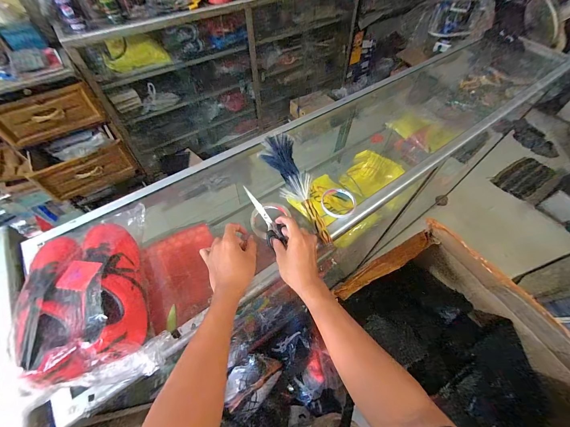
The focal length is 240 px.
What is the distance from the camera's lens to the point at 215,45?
59.62 inches

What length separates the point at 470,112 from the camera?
119.9 cm

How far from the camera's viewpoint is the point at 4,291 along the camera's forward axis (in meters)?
0.44

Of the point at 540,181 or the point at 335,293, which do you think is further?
the point at 540,181

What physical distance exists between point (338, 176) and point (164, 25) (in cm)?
132.4

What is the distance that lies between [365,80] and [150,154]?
2.17 metres

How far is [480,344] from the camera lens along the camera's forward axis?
34.78 inches

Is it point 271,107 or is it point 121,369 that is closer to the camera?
point 121,369

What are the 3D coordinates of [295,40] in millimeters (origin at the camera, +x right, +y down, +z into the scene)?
(81, -1309, 1837)

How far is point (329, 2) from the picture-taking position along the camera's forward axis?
70.08 inches

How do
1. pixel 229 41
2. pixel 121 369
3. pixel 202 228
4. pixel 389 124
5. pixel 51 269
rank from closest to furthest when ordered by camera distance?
pixel 121 369
pixel 51 269
pixel 202 228
pixel 389 124
pixel 229 41

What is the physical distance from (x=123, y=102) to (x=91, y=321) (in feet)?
4.87

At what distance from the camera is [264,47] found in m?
1.71

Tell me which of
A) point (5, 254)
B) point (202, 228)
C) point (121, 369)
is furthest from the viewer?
point (202, 228)

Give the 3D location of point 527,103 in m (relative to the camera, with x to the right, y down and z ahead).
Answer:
(1.454, -0.661, 1.456)

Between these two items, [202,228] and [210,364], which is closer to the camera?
[210,364]

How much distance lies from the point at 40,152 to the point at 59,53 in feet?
1.66

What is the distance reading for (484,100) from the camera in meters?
1.11

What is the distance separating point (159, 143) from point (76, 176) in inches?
22.01

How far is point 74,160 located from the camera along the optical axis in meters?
1.13

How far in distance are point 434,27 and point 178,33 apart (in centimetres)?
168.8

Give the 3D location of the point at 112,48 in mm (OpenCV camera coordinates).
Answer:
(-905, -865, 1272)

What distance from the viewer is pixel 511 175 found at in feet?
6.61
